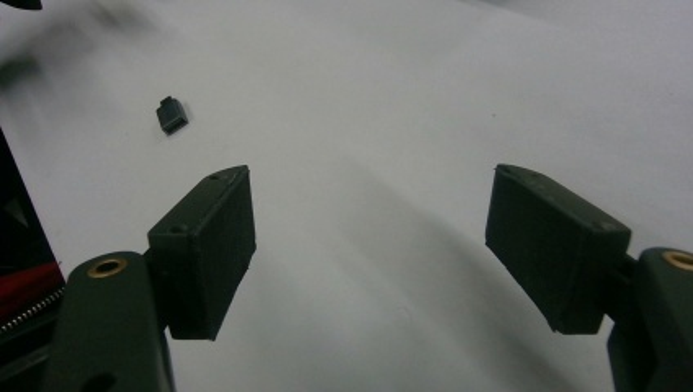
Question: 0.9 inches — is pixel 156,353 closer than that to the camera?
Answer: No

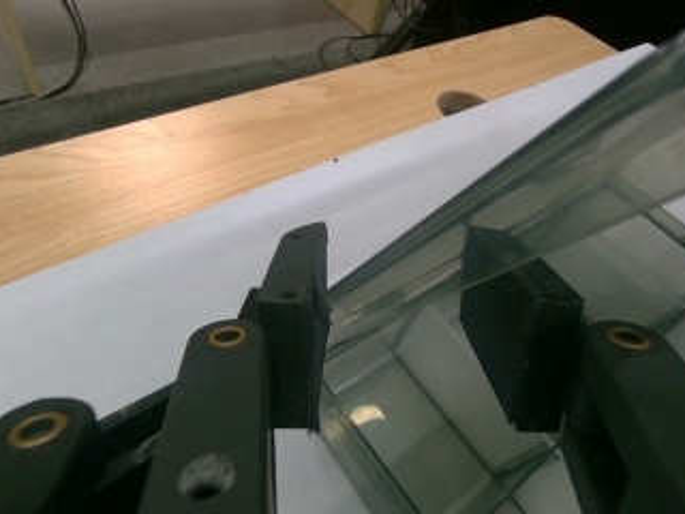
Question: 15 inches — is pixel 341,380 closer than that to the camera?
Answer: Yes

